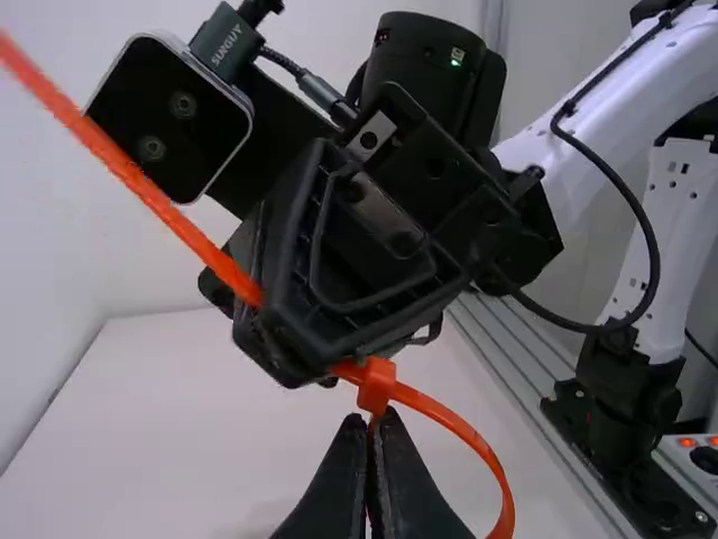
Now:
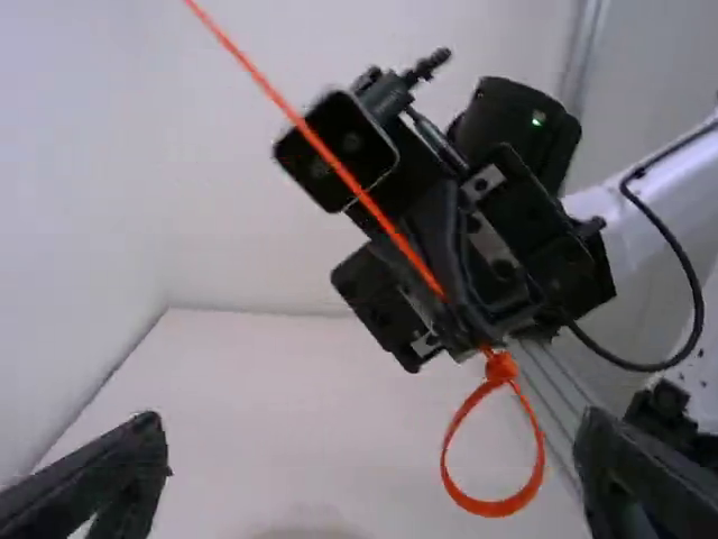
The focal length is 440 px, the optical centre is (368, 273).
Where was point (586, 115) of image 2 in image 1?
[510, 49]
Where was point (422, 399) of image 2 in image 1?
hidden
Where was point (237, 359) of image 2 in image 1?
[188, 360]
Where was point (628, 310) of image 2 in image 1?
[577, 242]
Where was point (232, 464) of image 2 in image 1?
[195, 473]
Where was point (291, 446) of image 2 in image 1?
[255, 441]
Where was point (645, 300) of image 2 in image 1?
[591, 230]
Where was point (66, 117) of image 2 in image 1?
out of view
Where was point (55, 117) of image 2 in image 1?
out of view
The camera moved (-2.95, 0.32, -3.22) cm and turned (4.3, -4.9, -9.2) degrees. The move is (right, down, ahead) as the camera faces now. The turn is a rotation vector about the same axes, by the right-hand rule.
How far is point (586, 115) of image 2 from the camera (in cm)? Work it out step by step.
In image 1: (510, 49)
Lens distortion: small
Corrected for the turn = (510, 49) rotated by (-4.3, 4.9, 9.2) degrees = (579, 110)
Shift in x = 579 - 586 = -7 px, too small to triangulate
Depth by eye ≈ 81.9 cm
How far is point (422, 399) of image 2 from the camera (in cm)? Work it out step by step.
In image 1: hidden, so can't triangulate
Depth by eye ≈ 72.9 cm
